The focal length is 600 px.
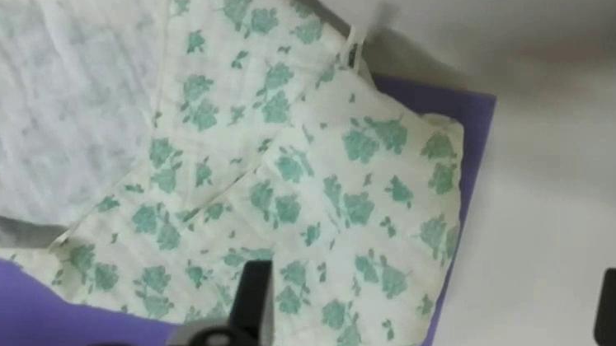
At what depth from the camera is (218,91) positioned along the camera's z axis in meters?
0.288

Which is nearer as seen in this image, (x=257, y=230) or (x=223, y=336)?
(x=223, y=336)

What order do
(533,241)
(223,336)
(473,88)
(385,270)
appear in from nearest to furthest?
(223,336) → (385,270) → (473,88) → (533,241)

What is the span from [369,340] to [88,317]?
0.155m

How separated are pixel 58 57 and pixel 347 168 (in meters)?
0.145

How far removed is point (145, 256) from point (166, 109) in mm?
78

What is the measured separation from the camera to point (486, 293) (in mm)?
324

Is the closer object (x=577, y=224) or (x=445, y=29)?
(x=445, y=29)

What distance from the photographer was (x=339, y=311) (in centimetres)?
28.8

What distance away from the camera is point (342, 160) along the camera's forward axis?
10.10 inches

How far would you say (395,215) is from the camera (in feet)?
0.858

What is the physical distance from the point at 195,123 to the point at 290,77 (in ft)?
0.168

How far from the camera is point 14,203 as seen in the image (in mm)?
308

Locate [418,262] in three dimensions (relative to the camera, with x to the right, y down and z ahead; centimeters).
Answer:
(4.9, 4.0, 26.7)

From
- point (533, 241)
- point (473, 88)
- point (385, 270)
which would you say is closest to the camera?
point (385, 270)

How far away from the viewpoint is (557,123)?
29.8 centimetres

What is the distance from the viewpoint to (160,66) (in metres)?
0.287

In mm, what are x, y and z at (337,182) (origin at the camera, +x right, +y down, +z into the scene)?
(13, 4, 264)

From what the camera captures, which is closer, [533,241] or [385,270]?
[385,270]

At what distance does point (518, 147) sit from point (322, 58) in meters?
0.108

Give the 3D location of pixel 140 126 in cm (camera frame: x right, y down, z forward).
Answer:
(-8.0, -2.2, 29.5)

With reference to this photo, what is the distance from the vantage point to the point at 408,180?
0.834 feet

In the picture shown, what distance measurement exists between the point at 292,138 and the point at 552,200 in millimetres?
141
